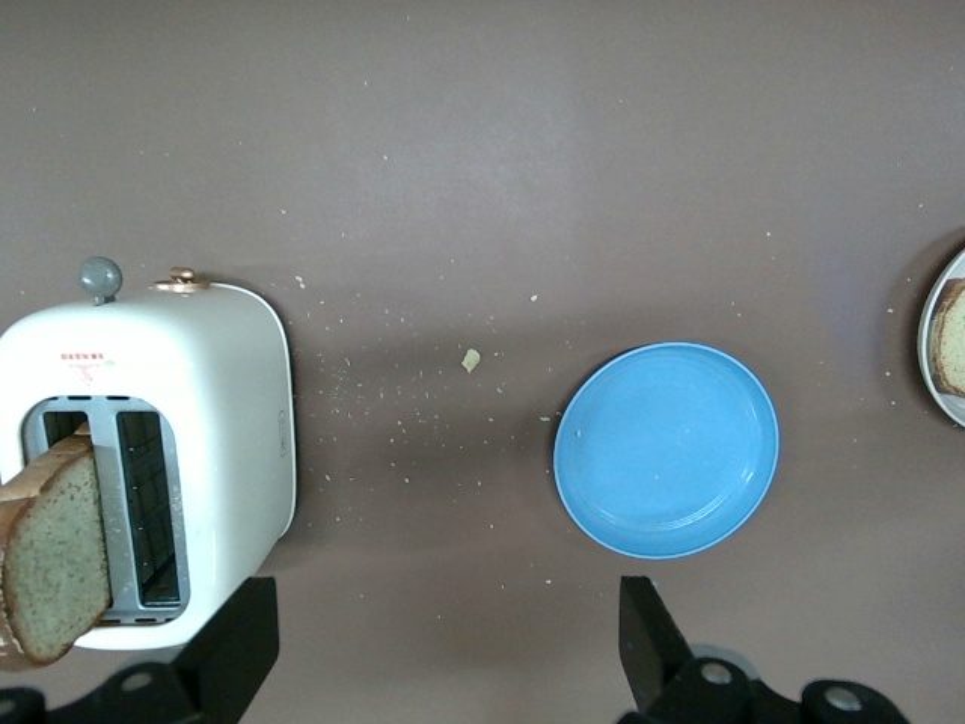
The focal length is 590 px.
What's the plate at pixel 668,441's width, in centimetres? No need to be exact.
20

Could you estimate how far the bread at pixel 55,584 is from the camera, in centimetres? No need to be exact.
32

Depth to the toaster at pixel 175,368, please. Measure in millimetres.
335

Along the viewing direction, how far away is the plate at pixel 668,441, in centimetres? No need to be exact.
52

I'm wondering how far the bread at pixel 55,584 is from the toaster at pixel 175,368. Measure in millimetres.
132

